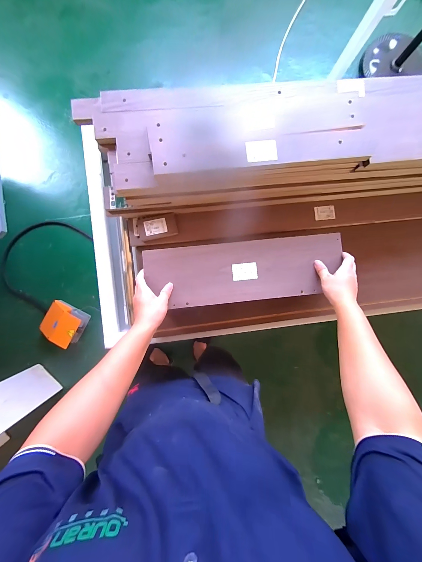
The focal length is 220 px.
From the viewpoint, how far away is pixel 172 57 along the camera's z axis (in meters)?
1.479

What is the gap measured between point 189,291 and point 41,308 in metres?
1.203

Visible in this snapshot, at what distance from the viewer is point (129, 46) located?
1.469m

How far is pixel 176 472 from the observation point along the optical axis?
235 mm

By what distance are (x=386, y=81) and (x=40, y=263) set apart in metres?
1.675

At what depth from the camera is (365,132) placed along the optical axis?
1.591ft

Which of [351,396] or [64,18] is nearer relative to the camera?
[351,396]

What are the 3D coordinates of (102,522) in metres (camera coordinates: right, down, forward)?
(-0.089, 0.198, 0.178)

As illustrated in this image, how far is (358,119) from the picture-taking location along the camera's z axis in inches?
19.27

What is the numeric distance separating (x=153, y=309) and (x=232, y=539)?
0.344m

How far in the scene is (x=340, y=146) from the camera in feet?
1.572

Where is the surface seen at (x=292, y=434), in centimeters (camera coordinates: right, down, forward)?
(53.1, 100.3, 142.2)

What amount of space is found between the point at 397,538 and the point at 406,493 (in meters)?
0.040

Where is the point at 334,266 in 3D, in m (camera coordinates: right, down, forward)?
(0.299, -0.035, 0.527)

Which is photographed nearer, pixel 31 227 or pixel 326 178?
pixel 326 178

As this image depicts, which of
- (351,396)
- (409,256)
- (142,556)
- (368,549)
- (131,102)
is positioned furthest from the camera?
(409,256)

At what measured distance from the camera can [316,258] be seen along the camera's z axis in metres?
0.545

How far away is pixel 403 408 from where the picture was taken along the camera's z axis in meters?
0.313

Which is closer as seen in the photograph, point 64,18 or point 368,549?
point 368,549

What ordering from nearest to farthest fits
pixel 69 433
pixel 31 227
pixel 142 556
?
1. pixel 142 556
2. pixel 69 433
3. pixel 31 227

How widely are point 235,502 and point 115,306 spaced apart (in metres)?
0.586

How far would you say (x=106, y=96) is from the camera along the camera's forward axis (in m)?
0.487

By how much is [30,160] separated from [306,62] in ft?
6.448
